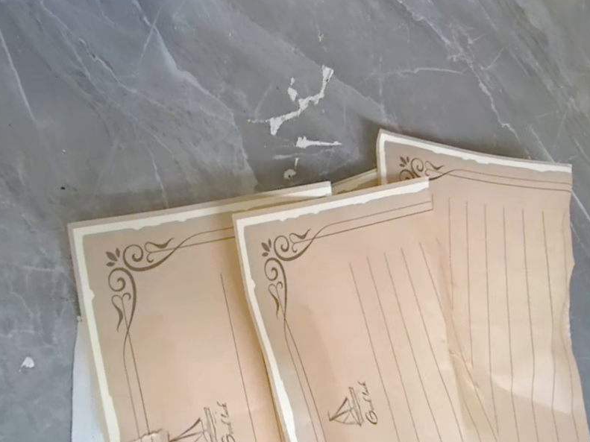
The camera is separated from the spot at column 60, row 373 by 19.2 cm.
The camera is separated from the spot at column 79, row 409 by 19.1 cm.
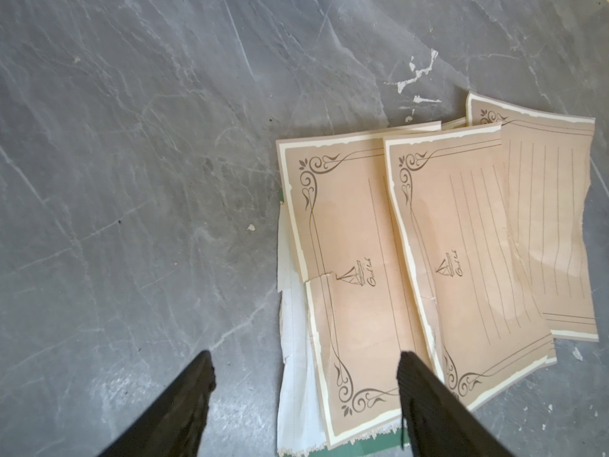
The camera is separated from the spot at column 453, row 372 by 17.9 cm.
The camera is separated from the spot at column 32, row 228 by 13.6 cm.
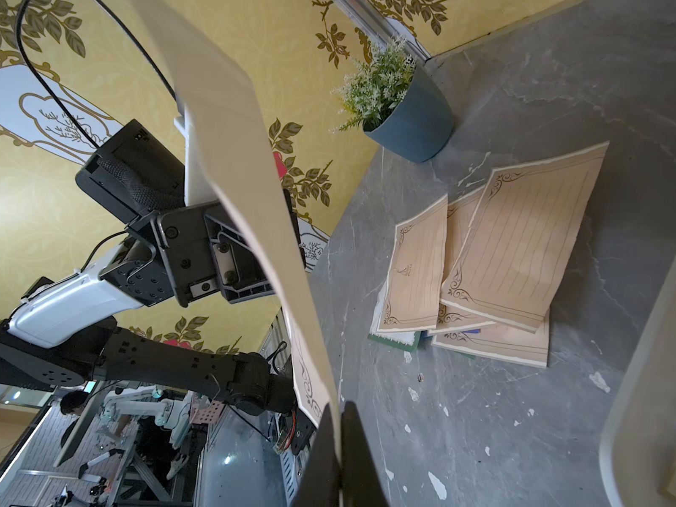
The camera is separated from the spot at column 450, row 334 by 35.1 cm.
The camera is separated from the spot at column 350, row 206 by 73.2 cm.
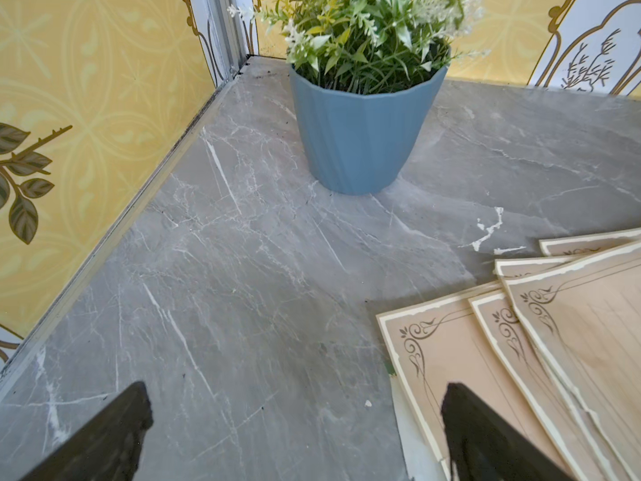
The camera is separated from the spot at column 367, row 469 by 20.1 cm.
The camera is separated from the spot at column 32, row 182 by 25.7 cm.
